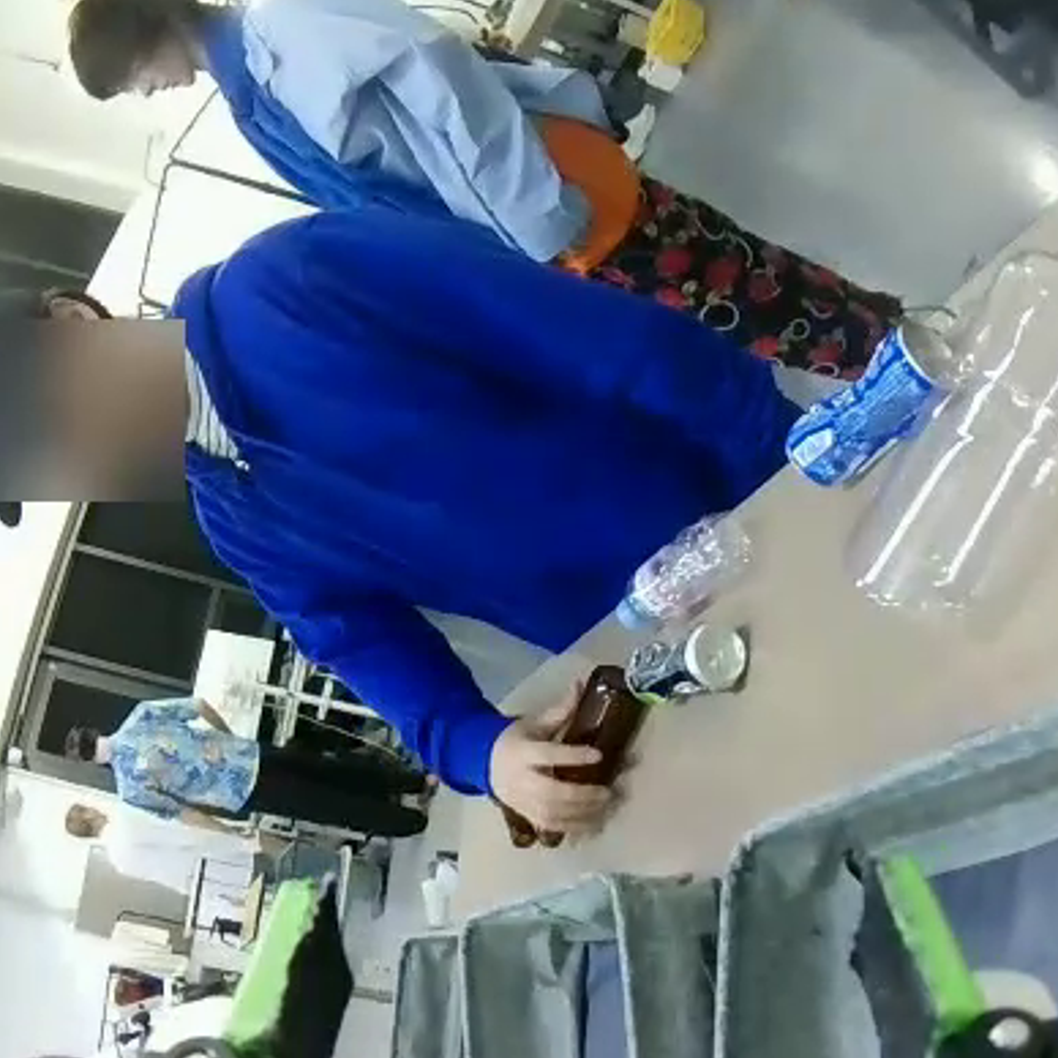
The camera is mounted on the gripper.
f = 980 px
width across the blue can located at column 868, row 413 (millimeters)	47
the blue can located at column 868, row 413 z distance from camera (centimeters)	59.3
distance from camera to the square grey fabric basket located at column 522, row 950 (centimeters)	83.1
